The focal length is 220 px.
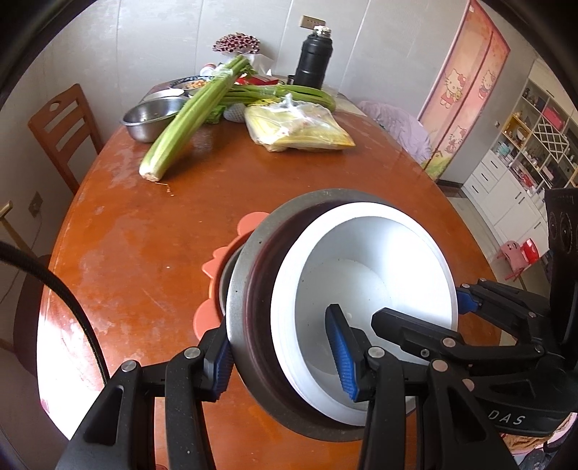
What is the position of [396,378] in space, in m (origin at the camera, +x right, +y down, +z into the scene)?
(0.038, 0.043, 0.061)

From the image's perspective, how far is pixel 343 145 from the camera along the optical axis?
0.42 meters

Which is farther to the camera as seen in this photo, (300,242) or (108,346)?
(108,346)

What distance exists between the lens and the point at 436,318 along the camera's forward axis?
0.11m

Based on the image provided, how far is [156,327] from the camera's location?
19.2cm

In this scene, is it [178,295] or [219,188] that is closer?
[178,295]

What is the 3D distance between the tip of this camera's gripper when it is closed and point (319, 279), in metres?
0.03

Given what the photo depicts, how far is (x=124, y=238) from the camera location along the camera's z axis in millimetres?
239

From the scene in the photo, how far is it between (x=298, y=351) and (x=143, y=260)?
23.6cm

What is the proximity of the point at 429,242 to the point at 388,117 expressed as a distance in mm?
1370

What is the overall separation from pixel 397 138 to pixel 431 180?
0.91m

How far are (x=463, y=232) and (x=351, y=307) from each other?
18.70 inches

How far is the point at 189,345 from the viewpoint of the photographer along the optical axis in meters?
0.19

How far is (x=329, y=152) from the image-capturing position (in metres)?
0.44

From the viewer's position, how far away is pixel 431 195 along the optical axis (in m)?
0.46

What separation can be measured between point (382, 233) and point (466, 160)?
2951 mm

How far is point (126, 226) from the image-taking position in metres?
0.25

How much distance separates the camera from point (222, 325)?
0.310ft

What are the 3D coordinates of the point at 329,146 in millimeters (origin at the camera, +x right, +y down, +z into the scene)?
(86, -215, 407)

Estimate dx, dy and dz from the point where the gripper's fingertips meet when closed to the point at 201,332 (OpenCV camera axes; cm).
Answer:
(-7.4, 3.4, 4.2)

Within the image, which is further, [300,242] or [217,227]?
[217,227]

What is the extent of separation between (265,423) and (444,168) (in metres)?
2.64

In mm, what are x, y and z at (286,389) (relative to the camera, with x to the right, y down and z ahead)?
(0, 59, 83)

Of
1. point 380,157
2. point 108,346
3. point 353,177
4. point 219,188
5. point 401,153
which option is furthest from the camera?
point 401,153

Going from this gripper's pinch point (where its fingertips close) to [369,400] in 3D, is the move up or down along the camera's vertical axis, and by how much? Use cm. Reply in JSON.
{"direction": "down", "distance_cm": 1.8}

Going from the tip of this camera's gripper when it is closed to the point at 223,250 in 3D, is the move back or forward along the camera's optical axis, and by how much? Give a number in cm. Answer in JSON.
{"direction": "forward", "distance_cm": 8.9}

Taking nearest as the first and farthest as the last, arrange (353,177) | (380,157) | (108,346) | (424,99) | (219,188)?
(108,346)
(219,188)
(353,177)
(380,157)
(424,99)
